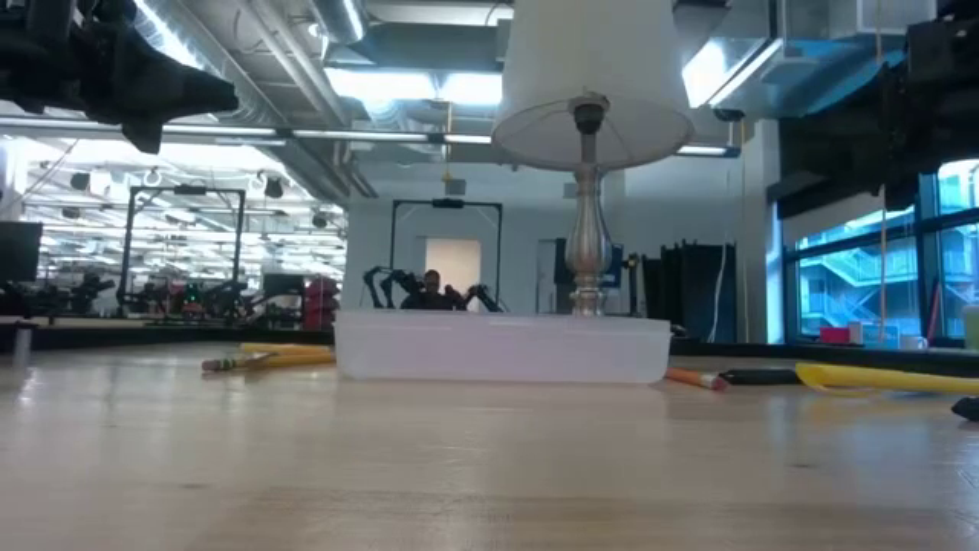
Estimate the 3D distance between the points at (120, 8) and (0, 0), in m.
0.072
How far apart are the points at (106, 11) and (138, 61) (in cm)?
6.0
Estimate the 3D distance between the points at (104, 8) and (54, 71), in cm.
7.0
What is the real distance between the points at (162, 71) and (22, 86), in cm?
9.1
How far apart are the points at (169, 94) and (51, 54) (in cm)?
7.8
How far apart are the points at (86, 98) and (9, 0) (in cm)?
9.7
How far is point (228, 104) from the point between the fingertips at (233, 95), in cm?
1.0
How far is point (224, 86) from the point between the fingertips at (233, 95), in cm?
1.4
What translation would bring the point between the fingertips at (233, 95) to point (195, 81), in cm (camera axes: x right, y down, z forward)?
-1.7, -0.1, -2.6
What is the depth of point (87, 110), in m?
0.385
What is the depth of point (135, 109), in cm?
40.6
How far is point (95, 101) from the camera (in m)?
0.383
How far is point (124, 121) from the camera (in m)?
0.414
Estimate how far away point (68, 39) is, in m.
0.299
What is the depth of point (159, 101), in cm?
38.1
